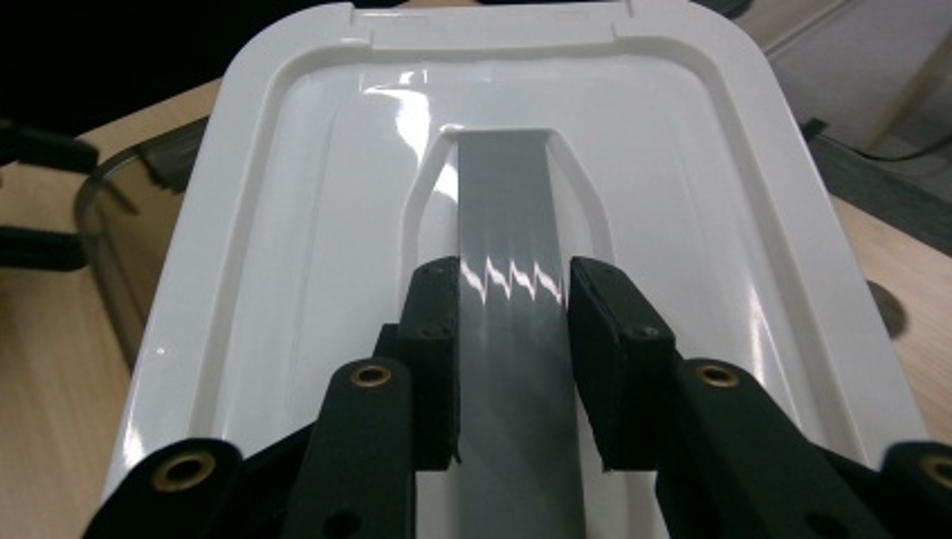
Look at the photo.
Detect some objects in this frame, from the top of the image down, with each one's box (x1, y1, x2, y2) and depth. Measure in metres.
- white plastic lid container: [106, 0, 927, 537]; 0.151 m
- dark transparent container: [74, 119, 207, 368]; 0.232 m

